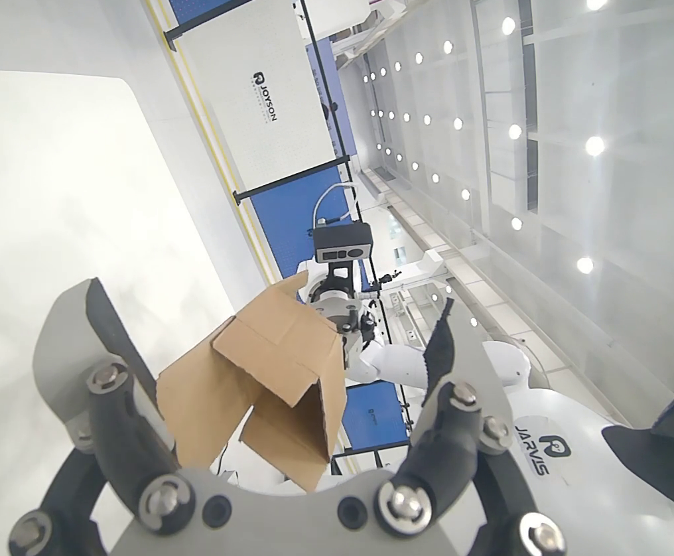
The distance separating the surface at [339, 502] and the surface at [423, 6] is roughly 25.2 feet.
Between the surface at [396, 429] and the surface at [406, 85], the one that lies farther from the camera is the surface at [406, 85].
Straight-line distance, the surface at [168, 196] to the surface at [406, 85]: 25.0 feet.
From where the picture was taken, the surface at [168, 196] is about 2.1 feet away.
